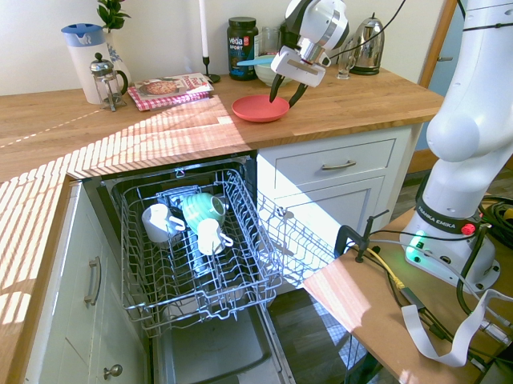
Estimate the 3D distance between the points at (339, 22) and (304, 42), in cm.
13.8
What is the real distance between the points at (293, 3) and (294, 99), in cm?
32.2
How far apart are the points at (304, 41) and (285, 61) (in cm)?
8.0
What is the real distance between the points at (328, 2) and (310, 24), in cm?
12.7
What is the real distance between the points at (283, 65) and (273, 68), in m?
0.031
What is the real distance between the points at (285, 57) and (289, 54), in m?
0.015
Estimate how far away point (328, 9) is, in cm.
82.2
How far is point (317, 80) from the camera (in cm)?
105.5
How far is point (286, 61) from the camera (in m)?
0.953
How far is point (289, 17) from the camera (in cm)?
82.4
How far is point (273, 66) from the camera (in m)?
0.961
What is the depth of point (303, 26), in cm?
83.0
